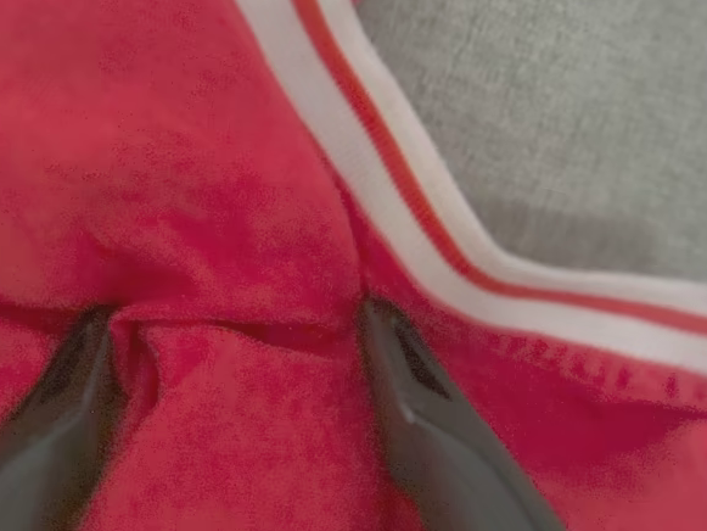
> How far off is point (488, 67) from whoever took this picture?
approx. 11.0cm
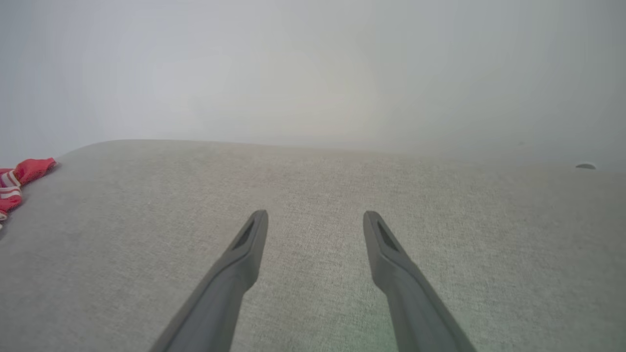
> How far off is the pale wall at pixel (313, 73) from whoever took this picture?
approx. 43.9cm
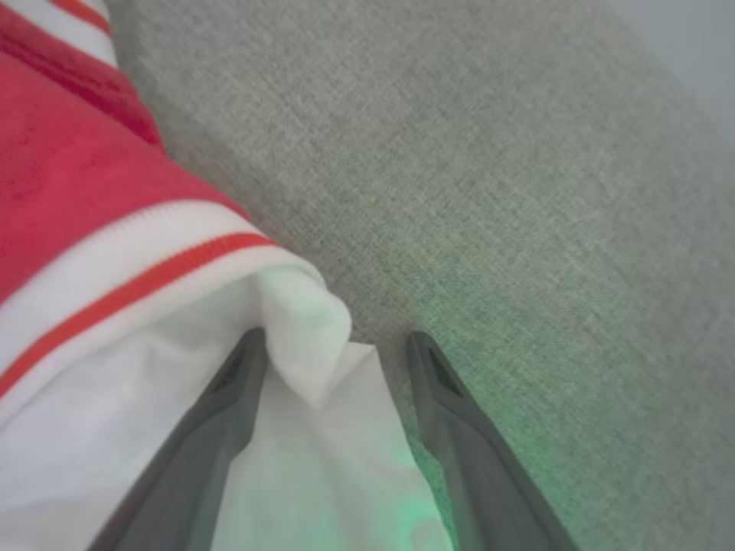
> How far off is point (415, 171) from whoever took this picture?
approx. 11.2cm
